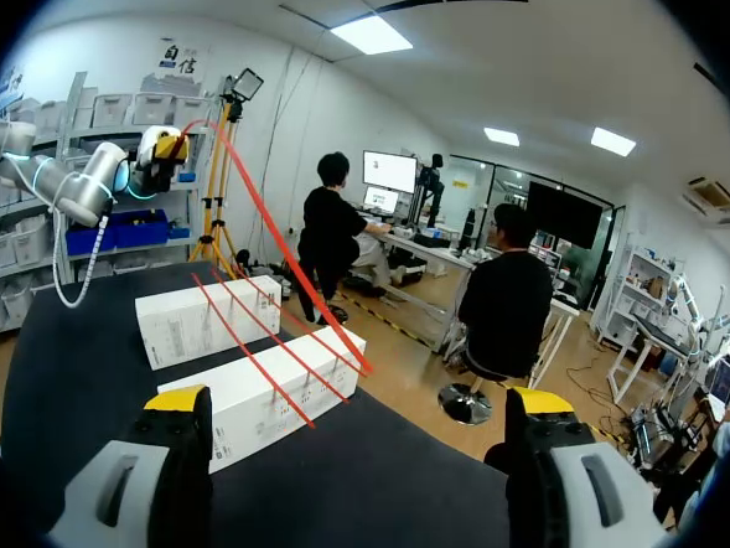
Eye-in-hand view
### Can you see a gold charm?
No.

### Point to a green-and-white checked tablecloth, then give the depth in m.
This photo doesn't show any green-and-white checked tablecloth.

